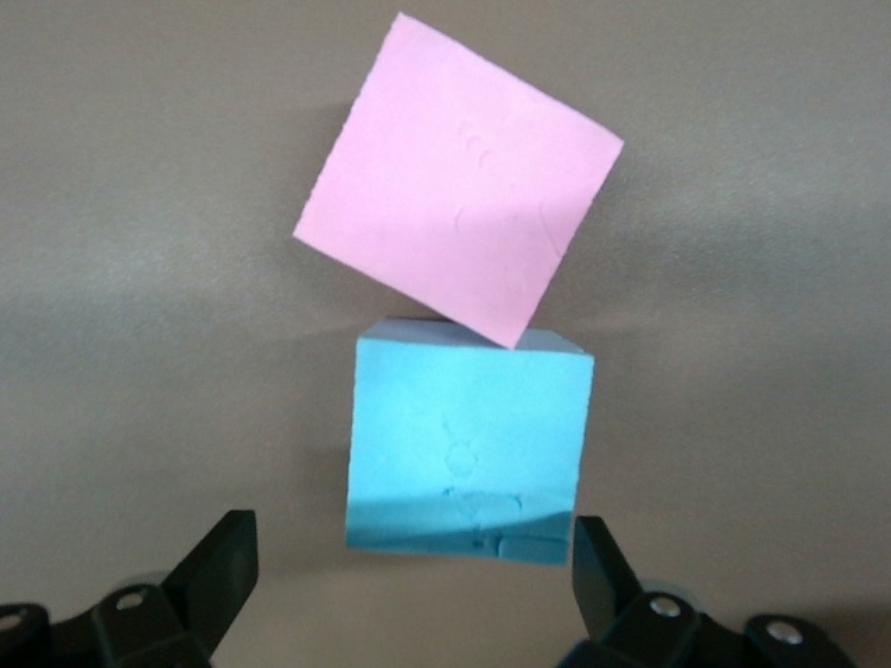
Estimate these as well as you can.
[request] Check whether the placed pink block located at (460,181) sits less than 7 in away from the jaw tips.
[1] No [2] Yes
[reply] [2]
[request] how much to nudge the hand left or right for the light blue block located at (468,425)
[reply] 1.5 cm to the right
